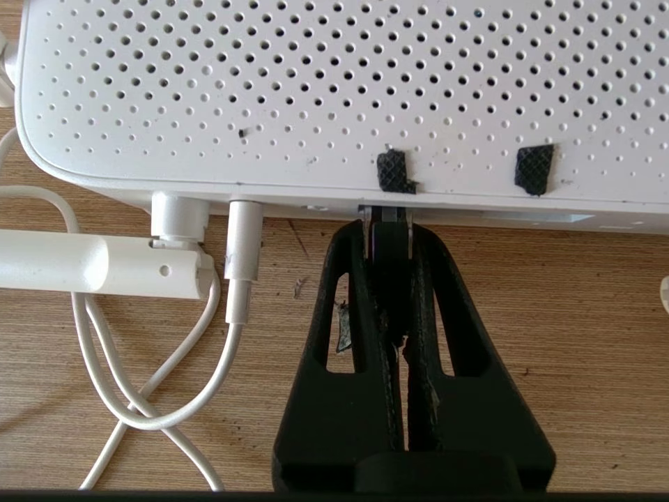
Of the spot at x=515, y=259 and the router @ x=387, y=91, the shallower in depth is the router @ x=387, y=91.
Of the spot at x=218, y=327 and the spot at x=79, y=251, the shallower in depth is the spot at x=79, y=251.
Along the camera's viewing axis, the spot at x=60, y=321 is 15.8 cm out.
